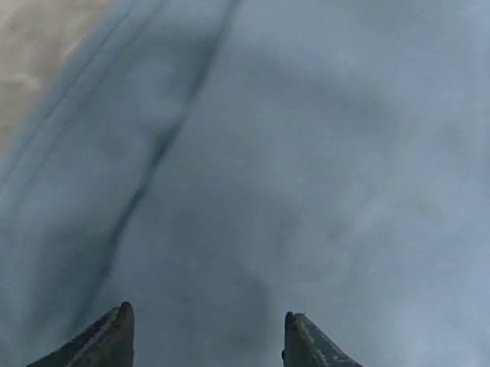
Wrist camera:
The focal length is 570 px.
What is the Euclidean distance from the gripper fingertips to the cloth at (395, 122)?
About 8.3 centimeters
